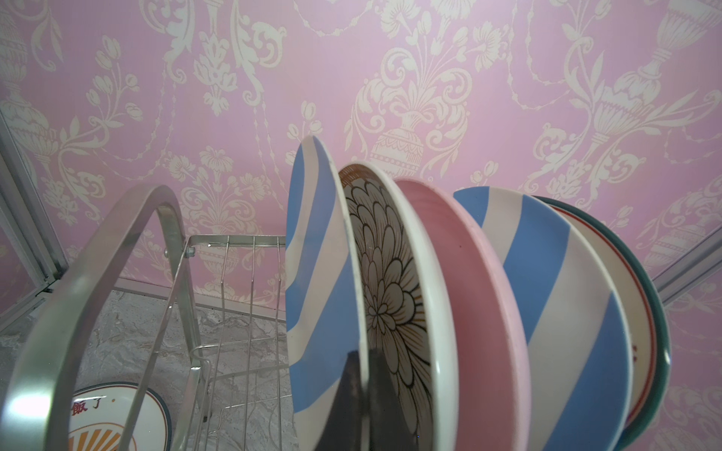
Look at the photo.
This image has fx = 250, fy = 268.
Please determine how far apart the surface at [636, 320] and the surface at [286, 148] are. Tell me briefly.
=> Around 0.41 metres.
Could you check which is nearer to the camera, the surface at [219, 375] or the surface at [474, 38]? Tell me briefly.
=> That's the surface at [474, 38].
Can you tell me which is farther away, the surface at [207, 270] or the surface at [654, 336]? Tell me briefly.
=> Looks like the surface at [207, 270].
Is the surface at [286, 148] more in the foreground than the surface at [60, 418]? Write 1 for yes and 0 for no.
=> 0
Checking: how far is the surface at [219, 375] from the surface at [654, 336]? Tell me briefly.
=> I'd say 0.55 metres.
